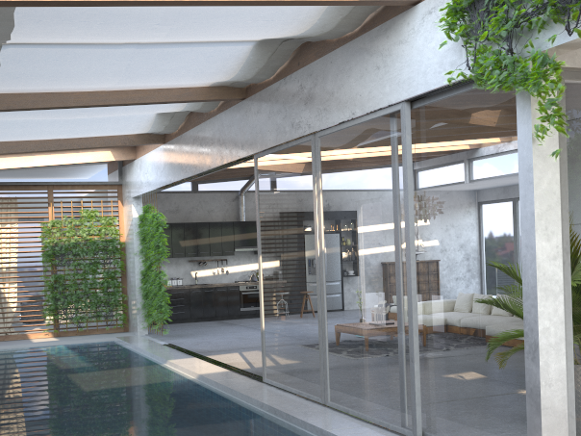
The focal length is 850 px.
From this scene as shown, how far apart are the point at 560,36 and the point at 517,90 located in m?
0.41

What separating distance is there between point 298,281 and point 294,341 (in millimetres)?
675

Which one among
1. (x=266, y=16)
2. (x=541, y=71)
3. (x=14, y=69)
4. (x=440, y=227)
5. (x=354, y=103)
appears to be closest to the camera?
(x=541, y=71)

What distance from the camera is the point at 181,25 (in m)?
6.96

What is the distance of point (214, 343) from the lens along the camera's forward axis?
1487 cm

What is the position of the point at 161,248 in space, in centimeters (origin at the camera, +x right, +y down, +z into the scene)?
(-238, 57, 1575)

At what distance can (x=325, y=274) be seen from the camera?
8404mm

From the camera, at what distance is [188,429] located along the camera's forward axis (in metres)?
7.89

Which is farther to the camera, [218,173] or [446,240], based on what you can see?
[218,173]

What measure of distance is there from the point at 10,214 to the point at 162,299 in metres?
4.14

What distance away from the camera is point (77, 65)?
843 cm

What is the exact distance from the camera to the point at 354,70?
7.68 m

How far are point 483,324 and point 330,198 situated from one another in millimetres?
2607

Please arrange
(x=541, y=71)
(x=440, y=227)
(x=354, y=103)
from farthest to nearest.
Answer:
(x=354, y=103) → (x=440, y=227) → (x=541, y=71)

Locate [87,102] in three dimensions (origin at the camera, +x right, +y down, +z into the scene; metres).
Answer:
(-2.30, -1.30, 9.82)

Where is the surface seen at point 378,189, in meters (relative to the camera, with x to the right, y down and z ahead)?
(0.76, -0.25, 7.33)

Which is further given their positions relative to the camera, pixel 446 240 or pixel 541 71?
pixel 446 240

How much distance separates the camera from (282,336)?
956cm

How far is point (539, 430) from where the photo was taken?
17.5 feet

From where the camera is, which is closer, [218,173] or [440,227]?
[440,227]

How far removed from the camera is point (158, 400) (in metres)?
9.54

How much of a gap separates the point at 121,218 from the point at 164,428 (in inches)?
410

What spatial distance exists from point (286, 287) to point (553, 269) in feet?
14.4
